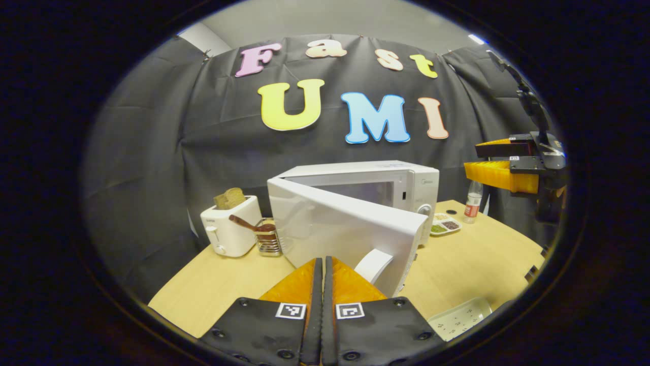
- point x=207, y=89 distance from lens (millimeters): 617
- 3D dist point x=356, y=293 to point x=232, y=129 (millimeters): 893
- depth difference (point x=197, y=184 farther than point x=356, y=293) (millimeters): 619
- estimated 3D distance, point x=207, y=89 to point x=326, y=211 (millimeters): 1098
- point-to-point distance point x=385, y=255–point x=405, y=98 (millimeters): 989
- point x=385, y=255 depth estimate (millimeters): 129
- viewer distance to point x=326, y=211 (millimeters): 198
- point x=232, y=129 range from camera (millimeters): 697
